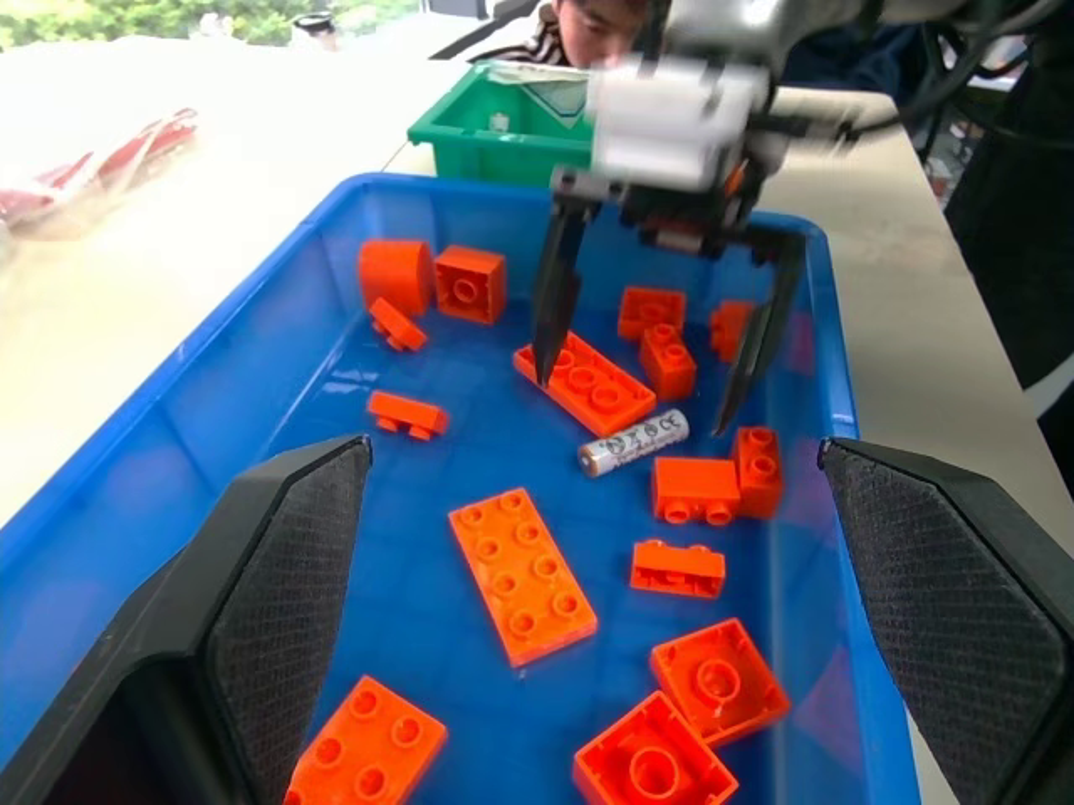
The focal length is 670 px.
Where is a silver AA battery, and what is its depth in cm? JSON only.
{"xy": [646, 436], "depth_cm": 26.7}
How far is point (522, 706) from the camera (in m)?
0.203
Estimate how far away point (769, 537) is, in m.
0.238
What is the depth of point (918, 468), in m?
0.081
